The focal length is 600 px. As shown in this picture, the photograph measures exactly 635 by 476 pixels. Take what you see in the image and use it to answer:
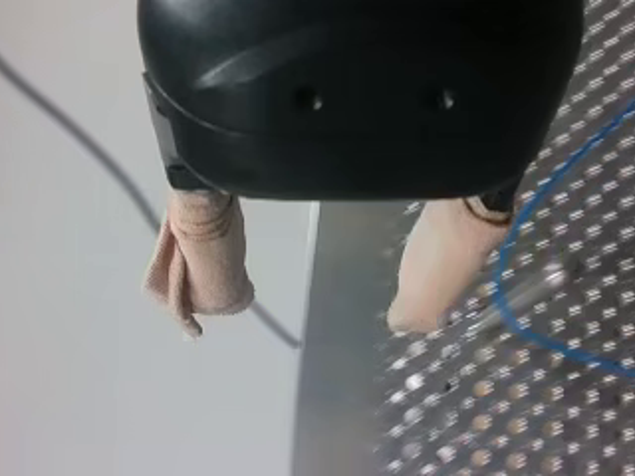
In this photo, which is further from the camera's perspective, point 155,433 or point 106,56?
point 106,56

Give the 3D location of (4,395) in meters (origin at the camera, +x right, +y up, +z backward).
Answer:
(-0.210, -0.106, -0.396)

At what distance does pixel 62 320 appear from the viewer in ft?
1.334

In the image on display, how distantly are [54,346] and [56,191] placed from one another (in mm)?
112

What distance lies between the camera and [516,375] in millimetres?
369

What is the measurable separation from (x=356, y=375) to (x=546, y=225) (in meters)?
0.154

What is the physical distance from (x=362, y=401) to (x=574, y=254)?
0.161m

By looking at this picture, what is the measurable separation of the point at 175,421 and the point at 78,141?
0.712ft

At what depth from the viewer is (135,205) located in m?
0.424

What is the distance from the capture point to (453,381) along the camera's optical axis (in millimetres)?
371

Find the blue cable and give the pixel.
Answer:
(505, 254)

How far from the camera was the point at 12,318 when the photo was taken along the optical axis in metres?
0.410

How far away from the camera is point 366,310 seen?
0.386 m

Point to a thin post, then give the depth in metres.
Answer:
(528, 290), 0.260 metres

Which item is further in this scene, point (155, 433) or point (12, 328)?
point (12, 328)

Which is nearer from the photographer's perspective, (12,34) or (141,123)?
(141,123)

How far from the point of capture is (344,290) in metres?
0.391

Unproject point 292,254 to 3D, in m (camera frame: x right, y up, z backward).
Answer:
(-0.017, -0.011, -0.405)

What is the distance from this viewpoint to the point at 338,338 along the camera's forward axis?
0.383 metres
